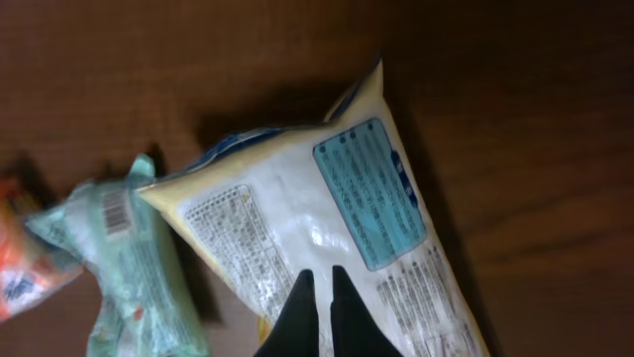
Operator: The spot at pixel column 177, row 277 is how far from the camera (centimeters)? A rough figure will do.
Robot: 19
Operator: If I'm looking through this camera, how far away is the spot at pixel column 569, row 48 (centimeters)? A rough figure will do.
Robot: 16
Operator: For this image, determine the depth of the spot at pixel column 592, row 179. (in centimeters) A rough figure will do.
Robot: 17
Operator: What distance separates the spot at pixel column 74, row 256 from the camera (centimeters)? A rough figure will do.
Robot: 20
